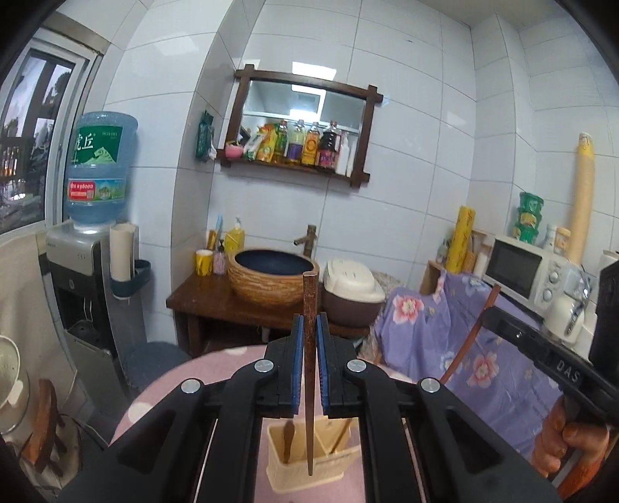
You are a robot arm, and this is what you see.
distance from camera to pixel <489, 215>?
1021 millimeters
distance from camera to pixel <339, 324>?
844 millimeters
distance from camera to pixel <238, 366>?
542 millimeters
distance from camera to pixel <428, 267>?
1303 millimeters
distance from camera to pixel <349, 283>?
785 millimeters
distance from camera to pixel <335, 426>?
300 millimeters
